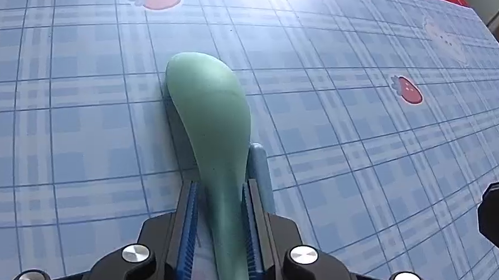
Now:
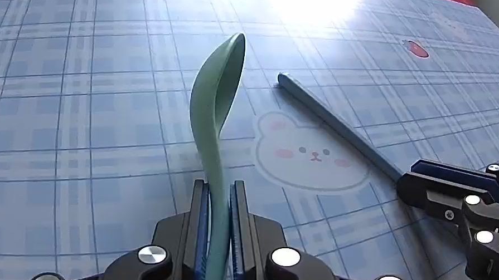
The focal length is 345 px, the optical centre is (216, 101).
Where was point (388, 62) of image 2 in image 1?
[372, 122]
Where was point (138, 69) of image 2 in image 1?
out of view
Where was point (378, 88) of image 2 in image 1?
[353, 177]
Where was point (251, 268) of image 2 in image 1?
on the gripper
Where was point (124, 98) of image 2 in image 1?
out of view
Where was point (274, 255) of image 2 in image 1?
on the gripper
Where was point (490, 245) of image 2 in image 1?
moved
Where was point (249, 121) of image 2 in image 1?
hidden
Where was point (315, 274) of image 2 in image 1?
on the gripper
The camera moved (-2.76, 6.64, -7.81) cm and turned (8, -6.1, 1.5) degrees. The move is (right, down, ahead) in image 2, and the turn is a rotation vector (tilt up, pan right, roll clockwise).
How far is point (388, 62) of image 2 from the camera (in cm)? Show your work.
Same point in image 1: (372, 122)
Lens distortion: too large to triangulate
Depth ≈ 25.0 cm
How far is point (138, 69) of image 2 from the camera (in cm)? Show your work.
Same point in image 1: out of view, so can't triangulate
Depth ≈ 18.9 cm
